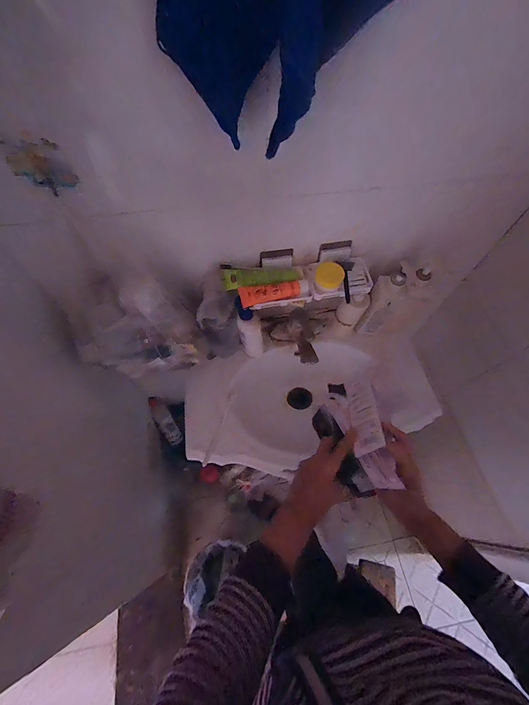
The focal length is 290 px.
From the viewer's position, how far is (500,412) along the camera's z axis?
0.752m

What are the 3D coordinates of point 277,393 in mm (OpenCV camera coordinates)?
(38, 121, 851)

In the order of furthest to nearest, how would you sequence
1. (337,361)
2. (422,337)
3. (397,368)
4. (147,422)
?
(147,422), (422,337), (337,361), (397,368)

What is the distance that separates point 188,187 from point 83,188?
0.509 ft

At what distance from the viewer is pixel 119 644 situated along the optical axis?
1.045 meters

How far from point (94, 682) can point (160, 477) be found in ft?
2.245

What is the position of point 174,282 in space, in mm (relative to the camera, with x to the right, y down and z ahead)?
(-169, -131, 547)

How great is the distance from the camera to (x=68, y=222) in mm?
428

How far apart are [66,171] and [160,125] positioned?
0.149 metres

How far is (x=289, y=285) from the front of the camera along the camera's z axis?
0.590 metres

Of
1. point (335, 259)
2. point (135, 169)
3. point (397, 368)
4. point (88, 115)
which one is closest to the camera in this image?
point (88, 115)

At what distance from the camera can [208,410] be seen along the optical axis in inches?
26.52

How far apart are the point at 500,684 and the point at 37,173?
736mm

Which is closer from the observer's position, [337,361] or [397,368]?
[397,368]

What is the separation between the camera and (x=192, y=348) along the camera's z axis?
61.1 cm

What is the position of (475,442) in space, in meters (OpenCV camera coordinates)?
(0.606, 0.257, 0.834)

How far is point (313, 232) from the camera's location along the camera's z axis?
59.1cm

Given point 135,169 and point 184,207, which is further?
point 184,207

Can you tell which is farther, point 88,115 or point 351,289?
point 351,289

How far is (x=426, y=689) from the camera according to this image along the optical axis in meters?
0.234

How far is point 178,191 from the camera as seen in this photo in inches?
19.12

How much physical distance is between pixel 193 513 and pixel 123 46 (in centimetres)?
135.6

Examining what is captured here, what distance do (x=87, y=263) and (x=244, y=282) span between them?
27.6cm
